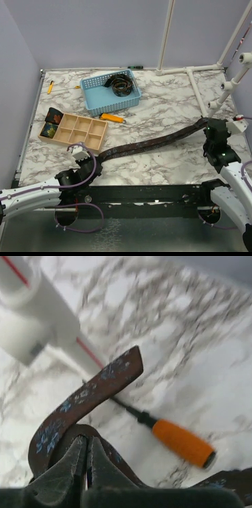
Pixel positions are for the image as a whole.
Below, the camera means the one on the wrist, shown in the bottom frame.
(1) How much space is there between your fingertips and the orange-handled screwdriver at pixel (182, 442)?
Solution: Distance from the claw tips to the orange-handled screwdriver at pixel (182, 442) is estimated at 142 millimetres.
